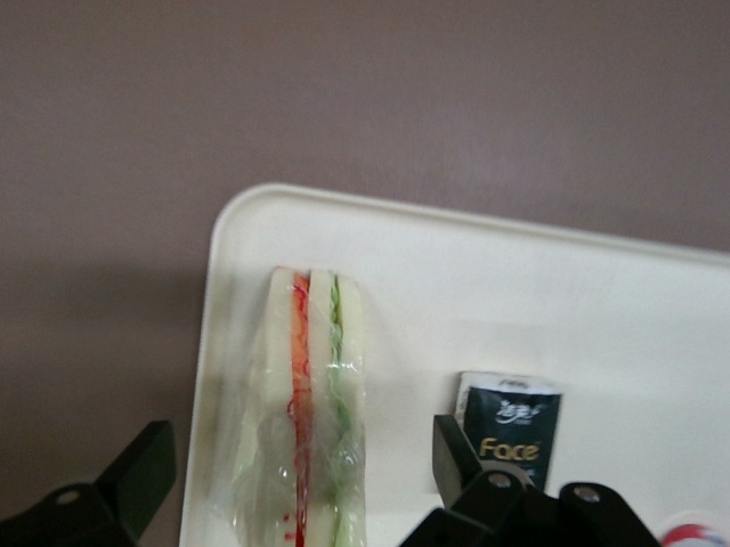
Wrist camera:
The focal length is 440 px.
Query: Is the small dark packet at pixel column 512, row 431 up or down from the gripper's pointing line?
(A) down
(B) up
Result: A
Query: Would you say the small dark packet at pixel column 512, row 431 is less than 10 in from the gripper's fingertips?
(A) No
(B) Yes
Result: B
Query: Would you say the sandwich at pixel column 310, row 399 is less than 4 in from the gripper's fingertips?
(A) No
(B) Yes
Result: B
